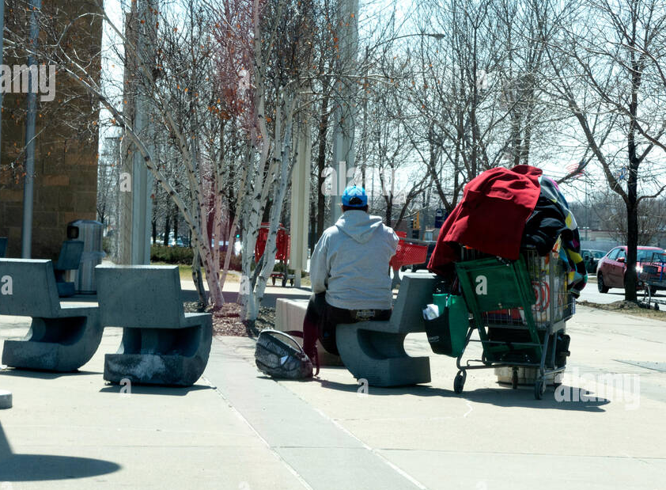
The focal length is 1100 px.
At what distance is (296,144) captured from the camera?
18.8 m

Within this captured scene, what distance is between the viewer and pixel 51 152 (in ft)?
96.7

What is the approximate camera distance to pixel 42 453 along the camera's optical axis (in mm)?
6620

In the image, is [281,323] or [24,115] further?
[24,115]

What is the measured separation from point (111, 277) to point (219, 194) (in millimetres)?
7462

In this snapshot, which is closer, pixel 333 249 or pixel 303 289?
pixel 333 249

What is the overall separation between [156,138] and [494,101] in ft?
35.6

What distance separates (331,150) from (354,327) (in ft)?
93.2

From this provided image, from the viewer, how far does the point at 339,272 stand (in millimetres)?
10456

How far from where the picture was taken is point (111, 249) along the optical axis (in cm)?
5614

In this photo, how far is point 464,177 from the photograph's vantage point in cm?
3411

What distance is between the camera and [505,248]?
9644 millimetres

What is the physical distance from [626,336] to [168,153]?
9975mm

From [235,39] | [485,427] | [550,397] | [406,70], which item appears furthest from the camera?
[406,70]

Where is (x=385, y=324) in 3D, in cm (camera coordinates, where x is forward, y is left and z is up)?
(1028, -49, -74)

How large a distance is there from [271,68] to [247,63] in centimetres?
42

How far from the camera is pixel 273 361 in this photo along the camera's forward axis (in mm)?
10674

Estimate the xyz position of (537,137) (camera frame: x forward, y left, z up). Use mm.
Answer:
(26832, -5017, 2639)

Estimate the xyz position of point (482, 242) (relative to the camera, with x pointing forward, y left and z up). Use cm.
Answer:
(979, -133, 2)

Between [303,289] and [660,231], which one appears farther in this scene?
[660,231]

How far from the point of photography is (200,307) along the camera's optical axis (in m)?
17.1

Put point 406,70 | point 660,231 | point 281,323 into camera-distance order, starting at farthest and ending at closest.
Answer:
1. point 660,231
2. point 406,70
3. point 281,323

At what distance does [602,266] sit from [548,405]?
28.7 meters
